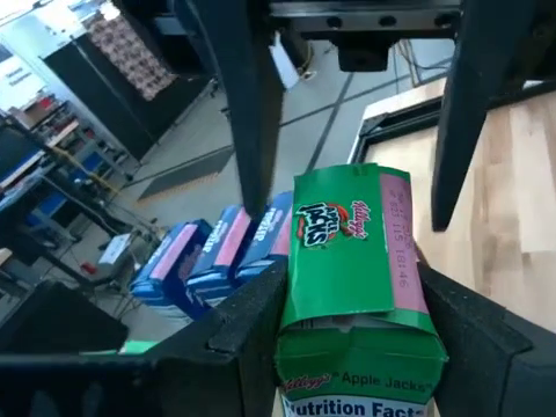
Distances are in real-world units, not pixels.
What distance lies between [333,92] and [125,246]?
2.318 meters

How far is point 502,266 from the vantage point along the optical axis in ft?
1.359

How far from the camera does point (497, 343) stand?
5.9 centimetres

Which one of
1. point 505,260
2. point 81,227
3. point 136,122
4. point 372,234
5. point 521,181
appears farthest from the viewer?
point 136,122

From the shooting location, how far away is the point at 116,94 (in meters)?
5.242

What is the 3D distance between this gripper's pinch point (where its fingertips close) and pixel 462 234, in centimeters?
43.6

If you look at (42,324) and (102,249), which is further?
(102,249)

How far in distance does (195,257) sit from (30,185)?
120.39 inches

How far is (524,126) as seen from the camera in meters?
0.550

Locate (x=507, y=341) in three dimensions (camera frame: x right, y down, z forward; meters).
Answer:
(0.038, 0.022, 0.059)

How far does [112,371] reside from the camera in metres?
0.037

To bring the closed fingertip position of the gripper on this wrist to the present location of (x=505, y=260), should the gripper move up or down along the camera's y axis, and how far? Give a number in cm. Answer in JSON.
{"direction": "down", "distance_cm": 4.1}

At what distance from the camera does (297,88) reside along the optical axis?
4.232 m

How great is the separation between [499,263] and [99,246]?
399.0 cm

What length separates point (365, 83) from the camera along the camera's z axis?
3.267 meters

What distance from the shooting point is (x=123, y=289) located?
3051 millimetres

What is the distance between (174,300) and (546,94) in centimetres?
64.2

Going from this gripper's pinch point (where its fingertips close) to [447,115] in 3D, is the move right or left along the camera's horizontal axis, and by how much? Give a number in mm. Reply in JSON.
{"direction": "right", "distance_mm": 30}

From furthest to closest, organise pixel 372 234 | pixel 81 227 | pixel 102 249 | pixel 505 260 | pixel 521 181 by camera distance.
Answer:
pixel 81 227 > pixel 102 249 > pixel 521 181 > pixel 505 260 > pixel 372 234

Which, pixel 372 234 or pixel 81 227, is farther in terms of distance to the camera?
pixel 81 227

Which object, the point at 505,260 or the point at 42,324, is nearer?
the point at 505,260

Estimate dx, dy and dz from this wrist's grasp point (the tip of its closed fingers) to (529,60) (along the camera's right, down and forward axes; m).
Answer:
(0.068, -0.072, 0.016)

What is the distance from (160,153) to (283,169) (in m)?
2.975

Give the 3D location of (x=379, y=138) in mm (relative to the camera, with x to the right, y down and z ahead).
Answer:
(210, -145, 761)

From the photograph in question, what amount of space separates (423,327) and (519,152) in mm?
562

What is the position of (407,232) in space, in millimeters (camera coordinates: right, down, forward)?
(34, 6, 97)

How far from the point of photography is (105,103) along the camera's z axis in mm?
5154
